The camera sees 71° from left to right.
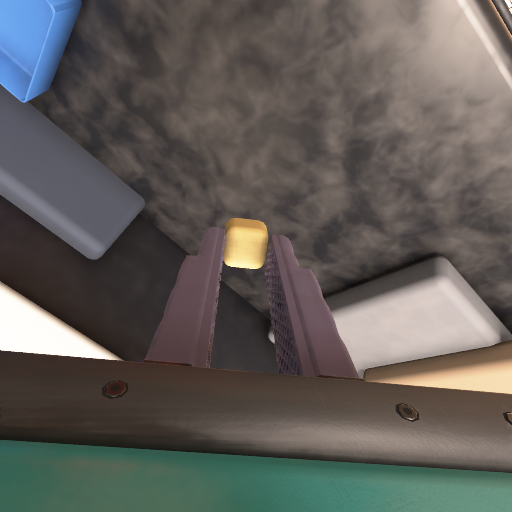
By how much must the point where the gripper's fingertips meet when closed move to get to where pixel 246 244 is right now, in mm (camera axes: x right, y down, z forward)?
(1, -3, -3)

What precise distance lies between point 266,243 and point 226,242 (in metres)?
0.02

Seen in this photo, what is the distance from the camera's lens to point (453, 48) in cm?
34.0

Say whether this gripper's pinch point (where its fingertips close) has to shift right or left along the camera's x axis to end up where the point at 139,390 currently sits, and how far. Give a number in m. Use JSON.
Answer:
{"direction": "left", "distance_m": 0.016}

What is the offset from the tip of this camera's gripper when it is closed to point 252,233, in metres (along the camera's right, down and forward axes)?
(0.004, -0.010, -0.003)

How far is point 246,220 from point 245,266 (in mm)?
28

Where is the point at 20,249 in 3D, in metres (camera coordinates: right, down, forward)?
(-0.332, -0.009, 0.503)

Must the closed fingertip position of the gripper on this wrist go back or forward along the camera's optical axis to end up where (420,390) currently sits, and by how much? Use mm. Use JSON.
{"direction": "back", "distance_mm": 128}

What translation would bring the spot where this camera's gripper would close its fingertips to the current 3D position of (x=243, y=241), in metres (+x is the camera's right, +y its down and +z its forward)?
(-0.001, -0.005, -0.003)

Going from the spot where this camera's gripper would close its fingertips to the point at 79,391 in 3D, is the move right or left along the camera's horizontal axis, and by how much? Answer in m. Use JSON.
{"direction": "left", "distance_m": 0.027}

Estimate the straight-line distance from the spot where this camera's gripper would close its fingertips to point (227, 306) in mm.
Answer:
506

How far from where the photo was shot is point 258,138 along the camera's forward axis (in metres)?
0.47

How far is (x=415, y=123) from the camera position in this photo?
0.40 meters

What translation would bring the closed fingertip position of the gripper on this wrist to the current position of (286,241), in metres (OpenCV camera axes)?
(0.023, -0.005, -0.013)

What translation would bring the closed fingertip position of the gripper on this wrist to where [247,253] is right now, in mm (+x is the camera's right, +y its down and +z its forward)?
(1, 2, 0)

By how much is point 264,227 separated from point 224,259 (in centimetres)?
3.1

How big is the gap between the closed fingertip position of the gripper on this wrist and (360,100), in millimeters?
284

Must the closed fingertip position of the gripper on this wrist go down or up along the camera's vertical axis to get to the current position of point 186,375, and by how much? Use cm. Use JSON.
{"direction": "down", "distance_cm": 2.8}

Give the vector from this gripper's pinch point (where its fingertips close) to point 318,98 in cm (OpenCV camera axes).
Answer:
(7.8, -17.8, 20.3)

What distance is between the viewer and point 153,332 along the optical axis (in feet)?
1.91
